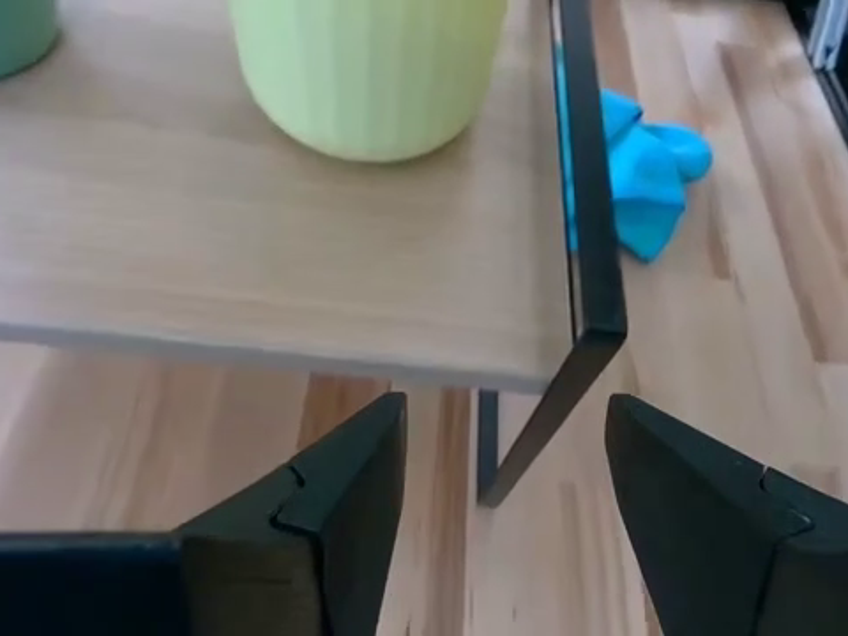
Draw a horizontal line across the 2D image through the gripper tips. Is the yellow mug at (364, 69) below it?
no

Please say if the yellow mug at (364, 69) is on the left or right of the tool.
left

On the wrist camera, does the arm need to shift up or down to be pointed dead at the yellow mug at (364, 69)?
up

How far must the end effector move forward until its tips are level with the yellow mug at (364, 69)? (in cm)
7.5 centimeters

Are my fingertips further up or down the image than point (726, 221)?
down

